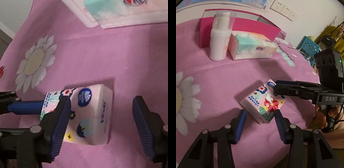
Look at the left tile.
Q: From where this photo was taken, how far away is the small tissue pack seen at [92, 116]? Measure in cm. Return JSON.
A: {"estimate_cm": 12.0}
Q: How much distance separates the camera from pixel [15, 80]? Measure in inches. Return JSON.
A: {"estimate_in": 12.7}
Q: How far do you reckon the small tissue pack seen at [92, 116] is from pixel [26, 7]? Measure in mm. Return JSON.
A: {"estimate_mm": 962}
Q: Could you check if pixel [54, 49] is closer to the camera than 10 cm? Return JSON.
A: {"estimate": false}
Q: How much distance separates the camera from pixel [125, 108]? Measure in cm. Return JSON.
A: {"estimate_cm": 13.1}
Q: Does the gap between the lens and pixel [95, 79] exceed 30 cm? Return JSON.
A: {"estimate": false}
